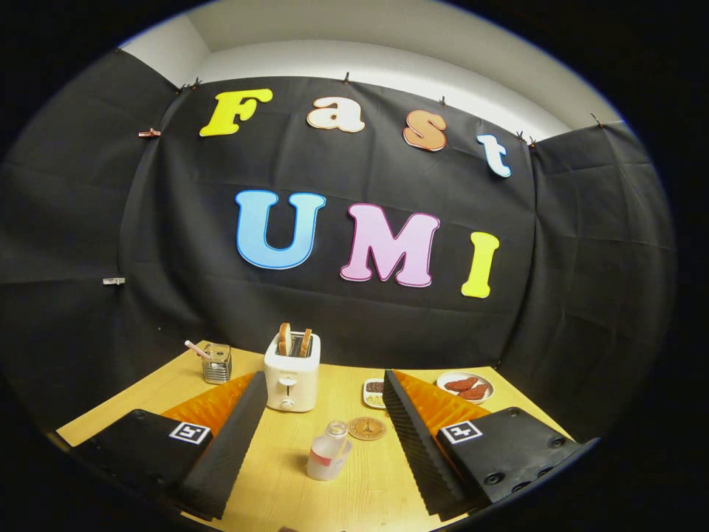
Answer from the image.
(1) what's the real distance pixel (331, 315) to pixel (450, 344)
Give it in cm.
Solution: 53.0
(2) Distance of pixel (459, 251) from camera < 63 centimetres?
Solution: no
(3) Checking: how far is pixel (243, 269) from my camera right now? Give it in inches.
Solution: 29.9
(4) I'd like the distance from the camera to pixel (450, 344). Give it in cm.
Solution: 91.7
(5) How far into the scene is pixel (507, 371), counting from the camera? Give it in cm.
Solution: 95.9
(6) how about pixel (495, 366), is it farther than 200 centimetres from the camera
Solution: no
